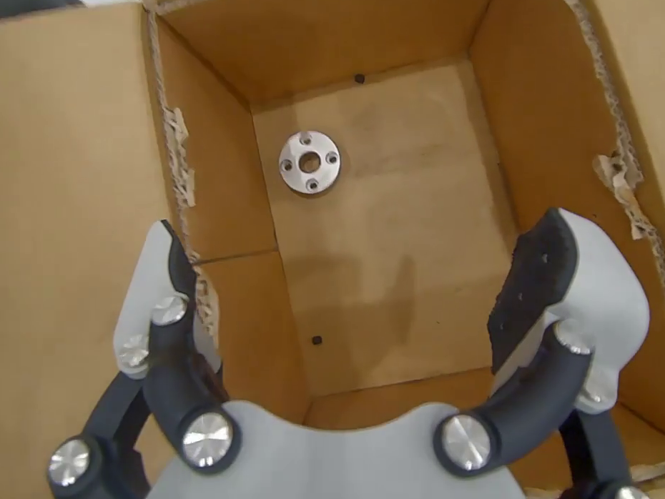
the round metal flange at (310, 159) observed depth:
32.7 cm
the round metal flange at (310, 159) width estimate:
5.7 cm
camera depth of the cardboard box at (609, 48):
16.0 cm
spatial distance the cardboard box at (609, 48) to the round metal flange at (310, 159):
23.8 cm
